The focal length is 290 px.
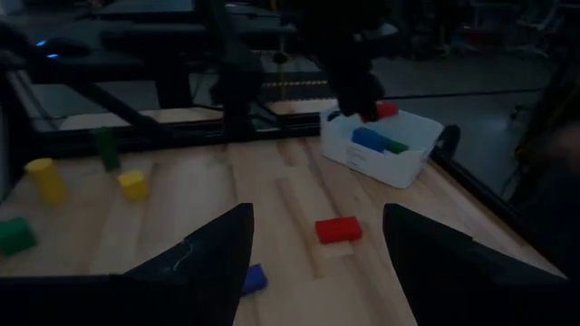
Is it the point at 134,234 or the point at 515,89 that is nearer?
the point at 134,234

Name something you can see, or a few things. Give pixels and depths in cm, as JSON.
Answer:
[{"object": "small blue block", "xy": [255, 278], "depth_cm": 33.1}, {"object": "table", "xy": [337, 229], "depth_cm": 39.8}]

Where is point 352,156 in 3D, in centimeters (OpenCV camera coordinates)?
(10.7, -1.4, 52.2)

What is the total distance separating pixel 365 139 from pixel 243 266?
0.511m

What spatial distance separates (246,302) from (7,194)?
413 millimetres

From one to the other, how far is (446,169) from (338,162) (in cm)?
20.3

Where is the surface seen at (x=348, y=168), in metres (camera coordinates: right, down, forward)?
(0.102, 0.009, 0.542)

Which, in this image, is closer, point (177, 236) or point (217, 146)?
point (177, 236)

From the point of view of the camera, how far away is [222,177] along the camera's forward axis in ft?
1.641

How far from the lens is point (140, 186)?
0.441 metres

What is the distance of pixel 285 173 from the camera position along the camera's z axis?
0.521m

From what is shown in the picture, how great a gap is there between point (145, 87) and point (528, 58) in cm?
555.9

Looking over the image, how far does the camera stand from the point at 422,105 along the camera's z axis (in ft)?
9.748

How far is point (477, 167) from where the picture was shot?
82.69 inches

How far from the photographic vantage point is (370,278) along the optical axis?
35.5cm

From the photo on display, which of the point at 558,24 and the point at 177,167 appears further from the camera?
the point at 558,24

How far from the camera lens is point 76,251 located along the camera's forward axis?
364mm

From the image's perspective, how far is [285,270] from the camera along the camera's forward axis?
1.177 feet
